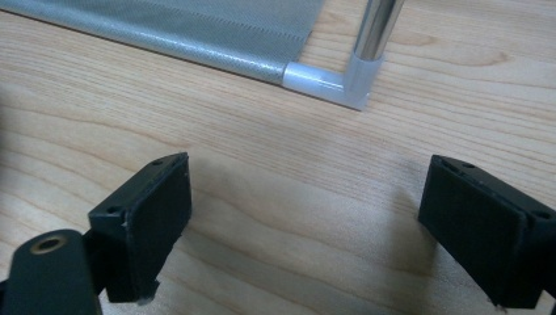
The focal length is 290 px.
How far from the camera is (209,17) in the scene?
14.8cm

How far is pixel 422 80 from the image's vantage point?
0.133m

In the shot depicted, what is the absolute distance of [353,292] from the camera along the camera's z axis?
9.2 centimetres

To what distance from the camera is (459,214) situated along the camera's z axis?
0.074 metres

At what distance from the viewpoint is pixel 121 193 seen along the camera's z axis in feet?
0.213

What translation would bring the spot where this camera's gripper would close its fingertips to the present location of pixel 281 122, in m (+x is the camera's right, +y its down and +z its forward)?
(-0.007, -0.021, 0.009)

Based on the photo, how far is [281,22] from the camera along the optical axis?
0.481ft

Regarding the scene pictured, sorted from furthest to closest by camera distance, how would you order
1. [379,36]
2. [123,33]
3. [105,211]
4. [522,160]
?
[123,33], [522,160], [379,36], [105,211]

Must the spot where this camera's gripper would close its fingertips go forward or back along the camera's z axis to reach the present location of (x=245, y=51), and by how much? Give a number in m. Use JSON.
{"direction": "forward", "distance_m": 0.021}

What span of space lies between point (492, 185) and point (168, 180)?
80 millimetres

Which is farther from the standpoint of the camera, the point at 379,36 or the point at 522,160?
the point at 522,160

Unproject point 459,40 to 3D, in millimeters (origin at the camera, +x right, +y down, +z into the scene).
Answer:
(94, -60, 145)

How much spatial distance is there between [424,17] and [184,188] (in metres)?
0.152

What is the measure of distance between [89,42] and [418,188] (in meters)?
0.168

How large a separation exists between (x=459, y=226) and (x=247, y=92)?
9.5 centimetres

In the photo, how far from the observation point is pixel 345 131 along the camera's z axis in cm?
12.0

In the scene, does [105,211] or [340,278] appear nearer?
[105,211]

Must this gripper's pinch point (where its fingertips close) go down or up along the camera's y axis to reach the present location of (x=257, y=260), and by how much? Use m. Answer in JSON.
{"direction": "down", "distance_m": 0.028}

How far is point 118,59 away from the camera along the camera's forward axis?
138mm

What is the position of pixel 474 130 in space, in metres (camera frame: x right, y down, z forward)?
(0.083, -0.011, 0.120)

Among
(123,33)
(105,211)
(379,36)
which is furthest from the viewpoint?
(123,33)

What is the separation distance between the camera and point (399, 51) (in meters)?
0.141

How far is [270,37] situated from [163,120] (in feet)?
0.216

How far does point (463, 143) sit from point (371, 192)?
0.153 feet

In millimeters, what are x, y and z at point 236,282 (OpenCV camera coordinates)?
(-13, 41, 93)

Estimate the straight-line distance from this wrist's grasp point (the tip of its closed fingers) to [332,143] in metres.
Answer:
0.019

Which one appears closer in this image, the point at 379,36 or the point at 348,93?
the point at 379,36
